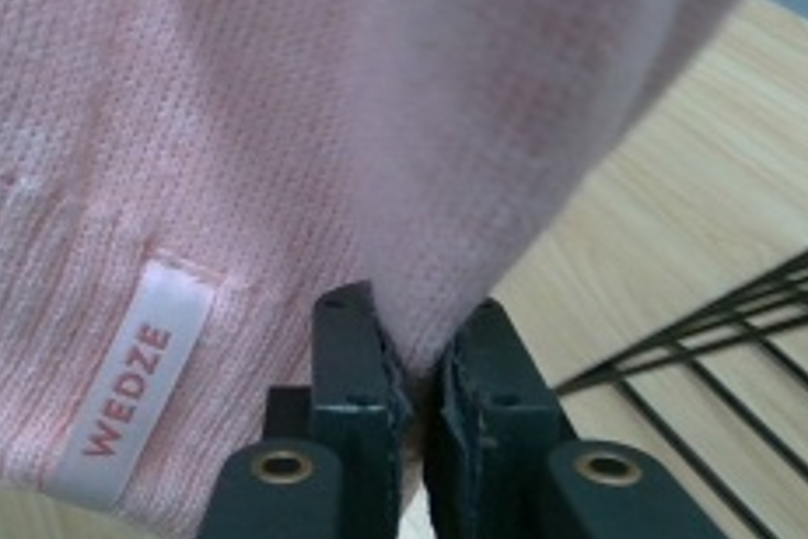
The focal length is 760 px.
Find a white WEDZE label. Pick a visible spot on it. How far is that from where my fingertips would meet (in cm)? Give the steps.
Where the fingertips would meet: pixel (397, 355), depth ≈ 11.2 cm
White WEDZE label: pixel (166, 316), depth ≈ 12.2 cm
Ahead = object depth - fingertip depth = 12.2 - 11.2 = 1.0 cm
Right of the fingertips ≈ -3.6 cm
Down from the fingertips ≈ -0.5 cm
Total distance = √(ahead² + right² + down²) = √(1.0² + (-3.6)² + (-0.5)²) = 3.8 cm
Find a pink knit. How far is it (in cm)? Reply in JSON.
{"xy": [292, 82], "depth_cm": 9.7}
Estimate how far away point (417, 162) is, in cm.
8.9
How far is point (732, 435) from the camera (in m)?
0.278
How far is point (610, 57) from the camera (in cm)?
7.5
